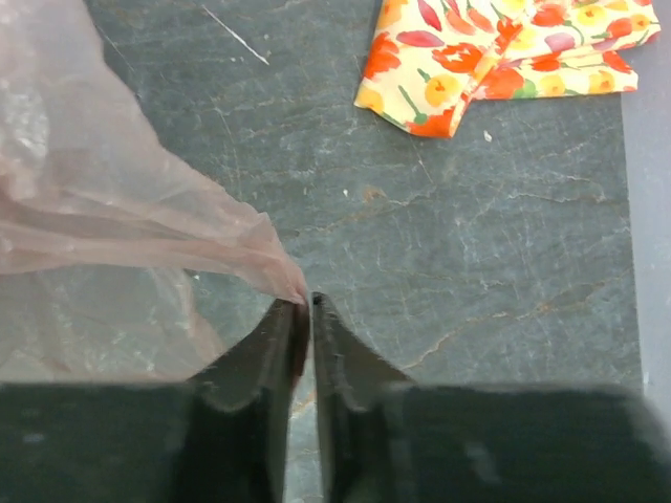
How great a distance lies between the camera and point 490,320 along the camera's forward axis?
0.387 meters

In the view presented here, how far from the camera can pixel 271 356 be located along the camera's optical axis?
0.091 m

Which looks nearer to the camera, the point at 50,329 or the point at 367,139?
the point at 50,329

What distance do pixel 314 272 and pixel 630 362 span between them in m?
0.301

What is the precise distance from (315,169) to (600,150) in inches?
10.99

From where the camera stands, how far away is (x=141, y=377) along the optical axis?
0.309 metres

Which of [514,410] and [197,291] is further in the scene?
[197,291]

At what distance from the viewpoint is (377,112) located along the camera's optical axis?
0.365 meters

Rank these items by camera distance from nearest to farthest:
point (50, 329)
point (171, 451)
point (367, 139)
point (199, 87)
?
point (171, 451), point (50, 329), point (199, 87), point (367, 139)

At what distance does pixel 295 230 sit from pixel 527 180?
0.714ft

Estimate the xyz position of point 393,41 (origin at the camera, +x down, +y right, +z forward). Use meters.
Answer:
(-0.164, 0.045, 0.356)

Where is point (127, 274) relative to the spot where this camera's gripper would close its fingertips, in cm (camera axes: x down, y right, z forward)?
(-0.1, -13.8, 16.5)

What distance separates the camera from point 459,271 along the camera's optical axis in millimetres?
385

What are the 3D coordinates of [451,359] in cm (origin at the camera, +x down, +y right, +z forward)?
(8.8, 9.3, 37.3)

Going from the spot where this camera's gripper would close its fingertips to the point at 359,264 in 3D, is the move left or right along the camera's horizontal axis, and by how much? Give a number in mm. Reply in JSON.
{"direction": "right", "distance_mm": 29}

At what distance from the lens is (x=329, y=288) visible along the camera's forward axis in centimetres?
35.3

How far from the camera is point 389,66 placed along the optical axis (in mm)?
356

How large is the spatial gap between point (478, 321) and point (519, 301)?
0.043 m

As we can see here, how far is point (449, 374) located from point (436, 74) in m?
0.234

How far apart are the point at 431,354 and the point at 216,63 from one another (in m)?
0.288

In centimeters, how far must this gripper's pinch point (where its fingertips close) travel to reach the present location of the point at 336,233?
21.4

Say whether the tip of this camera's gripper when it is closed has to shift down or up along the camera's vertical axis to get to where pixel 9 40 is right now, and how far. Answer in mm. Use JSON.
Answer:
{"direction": "up", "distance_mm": 116}

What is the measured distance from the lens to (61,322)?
0.986 ft

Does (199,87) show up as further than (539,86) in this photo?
No

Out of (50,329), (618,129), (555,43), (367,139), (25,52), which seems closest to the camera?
(25,52)

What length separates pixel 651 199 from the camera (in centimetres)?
44.8

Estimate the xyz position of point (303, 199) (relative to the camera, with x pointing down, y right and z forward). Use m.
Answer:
(-0.041, -0.026, 0.356)
